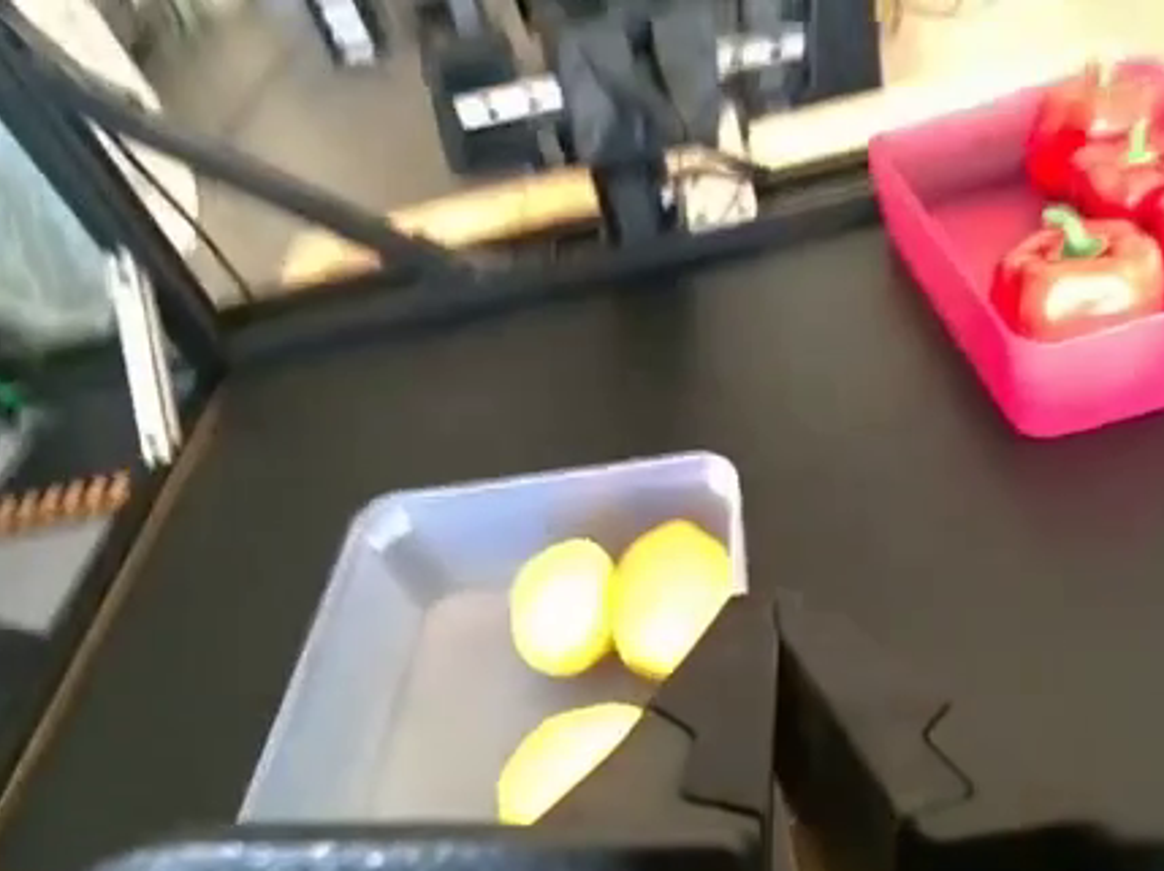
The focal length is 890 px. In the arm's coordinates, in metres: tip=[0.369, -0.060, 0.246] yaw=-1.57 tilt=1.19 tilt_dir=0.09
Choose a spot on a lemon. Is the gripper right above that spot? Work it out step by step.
Lemon: pixel (676, 568)
Spot straight below the gripper: below the picture
Error right in the picture ≈ -0.049 m
Error up in the picture ≈ 0.182 m
Picture right, in the arm's axes = (cos(yaw), sin(yaw)) = (cos(-1.57), sin(-1.57)) = (0.001, -1.000)
Picture up, in the arm's axes = (-sin(yaw), cos(yaw)) = (1.000, 0.001)
Move = error right × picture right + error up × picture up = -0.049 × (0.001, -1.000) + 0.182 × (1.000, 0.001) = (0.182, 0.049) m
Target = tip + move = (0.369, -0.060) + (0.182, 0.049) = (0.551, -0.011) m
Distance to move = √(0.182² + 0.049²) = 0.188 m
Lined up (within 0.02 m)? 0.188 ≥ 0.02, so no
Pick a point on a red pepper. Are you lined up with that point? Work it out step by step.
Red pepper: pixel (1081, 280)
Spot straight below the gripper: below the picture
Error right in the picture ≈ 0.146 m
Error up in the picture ≈ 0.291 m
Picture right, in the arm's axes = (cos(yaw), sin(yaw)) = (cos(-1.57), sin(-1.57)) = (0.001, -1.000)
Picture up, in the arm's axes = (-sin(yaw), cos(yaw)) = (1.000, 0.001)
Move = error right × picture right + error up × picture up = 0.146 × (0.001, -1.000) + 0.291 × (1.000, 0.001) = (0.291, -0.146) m
Target = tip + move = (0.369, -0.060) + (0.291, -0.146) = (0.660, -0.206) m
Distance to move = √(0.291² + (-0.146)²) = 0.326 m
Lined up (within 0.02 m)? 0.326 ≥ 0.02, so no
